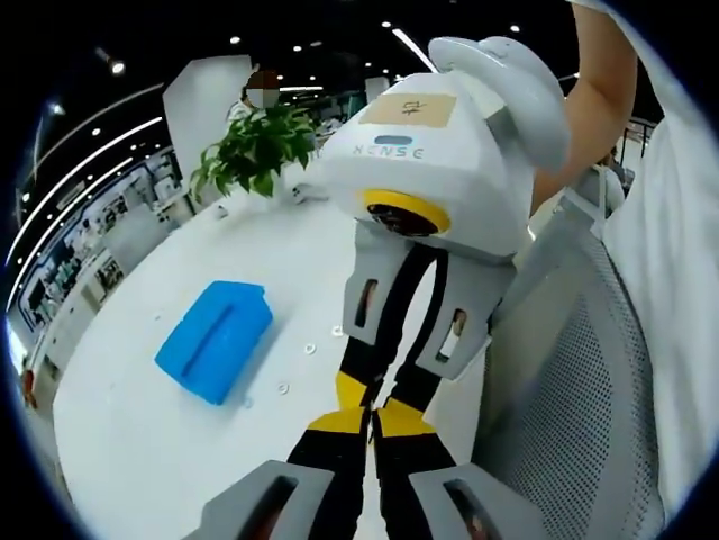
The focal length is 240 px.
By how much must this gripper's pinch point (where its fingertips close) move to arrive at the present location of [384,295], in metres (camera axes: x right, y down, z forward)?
(0.002, -0.056, 0.005)

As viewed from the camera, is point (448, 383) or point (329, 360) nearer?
point (448, 383)

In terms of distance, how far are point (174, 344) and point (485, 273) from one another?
37.3 cm

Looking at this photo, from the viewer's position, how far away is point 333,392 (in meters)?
0.235

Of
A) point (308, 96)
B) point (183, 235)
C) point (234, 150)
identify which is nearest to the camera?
point (234, 150)

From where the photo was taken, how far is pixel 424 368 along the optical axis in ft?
0.362

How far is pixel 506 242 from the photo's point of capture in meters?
0.067

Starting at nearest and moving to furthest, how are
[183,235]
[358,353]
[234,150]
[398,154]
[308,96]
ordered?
[398,154] < [358,353] < [234,150] < [183,235] < [308,96]

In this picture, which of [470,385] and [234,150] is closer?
[470,385]

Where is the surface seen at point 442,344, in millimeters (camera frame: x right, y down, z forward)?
(33, 25, 108)

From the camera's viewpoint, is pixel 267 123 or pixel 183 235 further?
pixel 183 235

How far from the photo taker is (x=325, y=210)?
1.900 feet

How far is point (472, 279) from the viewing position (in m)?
0.101

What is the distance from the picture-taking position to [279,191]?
0.617 metres

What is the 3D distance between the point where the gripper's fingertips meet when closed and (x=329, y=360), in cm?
16.0

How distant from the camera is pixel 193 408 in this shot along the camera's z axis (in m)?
0.215

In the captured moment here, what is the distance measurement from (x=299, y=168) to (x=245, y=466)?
125.0cm

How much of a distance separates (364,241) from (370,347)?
2.19 inches

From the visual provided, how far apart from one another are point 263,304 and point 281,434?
0.565 feet

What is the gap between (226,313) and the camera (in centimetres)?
33.2

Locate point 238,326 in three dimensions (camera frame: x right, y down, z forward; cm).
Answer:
(-16.4, 4.3, 25.4)

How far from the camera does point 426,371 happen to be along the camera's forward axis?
111 millimetres

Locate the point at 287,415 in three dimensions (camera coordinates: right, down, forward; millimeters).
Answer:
(-92, 132, 216)

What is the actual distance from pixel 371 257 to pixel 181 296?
1.643 ft

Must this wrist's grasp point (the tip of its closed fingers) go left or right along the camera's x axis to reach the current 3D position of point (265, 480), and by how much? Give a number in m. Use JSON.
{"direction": "left", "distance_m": 0.033}

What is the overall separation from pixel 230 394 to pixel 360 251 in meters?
0.249

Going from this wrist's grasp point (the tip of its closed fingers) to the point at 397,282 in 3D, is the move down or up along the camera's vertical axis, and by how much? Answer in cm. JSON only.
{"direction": "up", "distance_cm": 6.3}
